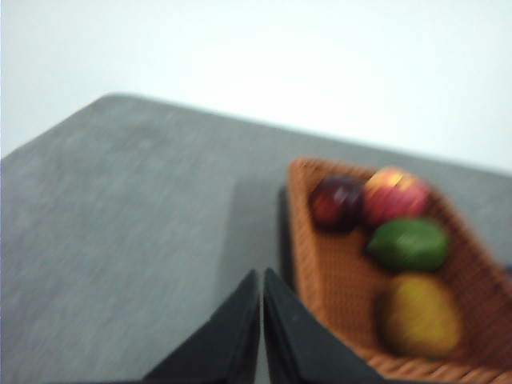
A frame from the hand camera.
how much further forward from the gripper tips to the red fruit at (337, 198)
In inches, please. Looks like 10.3 in.
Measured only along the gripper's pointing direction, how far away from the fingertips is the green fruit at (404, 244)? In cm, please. 20.9 cm from the fingertips.
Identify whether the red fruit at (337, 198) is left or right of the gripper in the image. Easy: right.
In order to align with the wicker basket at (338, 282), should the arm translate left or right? Easy: right.
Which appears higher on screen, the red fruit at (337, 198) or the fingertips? In the picture, the red fruit at (337, 198) appears higher than the fingertips.
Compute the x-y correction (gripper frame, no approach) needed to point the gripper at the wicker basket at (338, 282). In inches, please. The in-plane displacement from the gripper axis to the wicker basket at (338, 282) amounts to 2.9 in to the right and 5.2 in down.
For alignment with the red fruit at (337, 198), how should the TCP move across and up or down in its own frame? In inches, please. In the tool frame, pointing the fingers straight at the red fruit at (337, 198) calls for a shift of 3.2 in to the right and 2.8 in down.
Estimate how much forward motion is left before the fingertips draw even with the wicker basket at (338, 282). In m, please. 0.194 m ahead.
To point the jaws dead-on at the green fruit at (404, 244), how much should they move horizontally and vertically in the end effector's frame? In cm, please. Aligning the claw with the green fruit at (404, 244) in gripper coordinates takes 13.7 cm to the right and 10.0 cm down.
